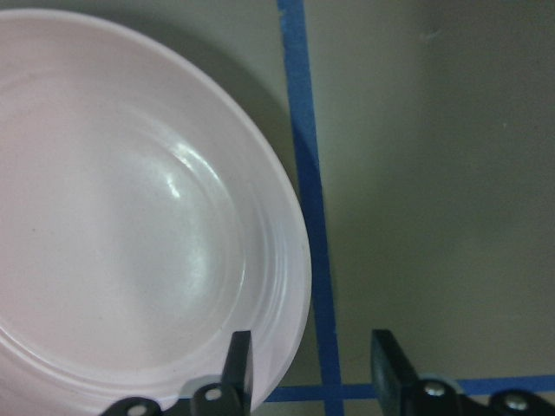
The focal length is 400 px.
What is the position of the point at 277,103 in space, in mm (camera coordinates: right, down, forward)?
(-1, -44, 165)

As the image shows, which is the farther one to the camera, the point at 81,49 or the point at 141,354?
the point at 141,354

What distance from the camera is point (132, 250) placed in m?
0.191

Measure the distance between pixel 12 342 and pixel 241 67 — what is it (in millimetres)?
183

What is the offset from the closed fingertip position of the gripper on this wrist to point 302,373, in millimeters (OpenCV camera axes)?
(-1, 28, 48)

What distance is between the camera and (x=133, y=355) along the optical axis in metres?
0.211

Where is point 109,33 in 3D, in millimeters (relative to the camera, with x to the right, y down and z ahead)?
(-66, -68, 155)

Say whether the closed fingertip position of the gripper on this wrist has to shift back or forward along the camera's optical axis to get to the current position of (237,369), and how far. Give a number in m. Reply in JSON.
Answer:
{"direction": "back", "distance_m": 0.034}

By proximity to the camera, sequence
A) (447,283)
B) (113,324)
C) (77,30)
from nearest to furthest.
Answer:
(77,30), (447,283), (113,324)

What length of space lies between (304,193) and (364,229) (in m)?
0.031

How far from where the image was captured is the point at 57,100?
0.560 ft

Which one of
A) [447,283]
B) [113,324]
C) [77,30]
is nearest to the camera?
[77,30]

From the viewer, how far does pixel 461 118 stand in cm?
16.1

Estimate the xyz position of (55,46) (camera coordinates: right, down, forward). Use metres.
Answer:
(-0.089, -0.065, 0.159)

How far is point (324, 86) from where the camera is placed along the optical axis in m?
0.161

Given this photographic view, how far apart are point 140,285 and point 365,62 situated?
144 millimetres

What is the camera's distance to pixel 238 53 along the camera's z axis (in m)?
0.160

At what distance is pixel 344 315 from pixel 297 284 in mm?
36

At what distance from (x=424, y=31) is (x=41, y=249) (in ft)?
0.644

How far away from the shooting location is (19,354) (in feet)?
0.685

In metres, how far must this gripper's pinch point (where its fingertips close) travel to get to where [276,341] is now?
0.030

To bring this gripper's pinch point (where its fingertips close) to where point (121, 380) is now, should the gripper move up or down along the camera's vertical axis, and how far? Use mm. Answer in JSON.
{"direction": "down", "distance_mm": 34}

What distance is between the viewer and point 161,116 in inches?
6.68

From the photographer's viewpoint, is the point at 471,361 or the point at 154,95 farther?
the point at 471,361

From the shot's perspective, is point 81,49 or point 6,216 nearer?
point 81,49

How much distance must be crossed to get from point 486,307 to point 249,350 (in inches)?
4.52

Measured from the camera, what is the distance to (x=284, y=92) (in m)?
0.163
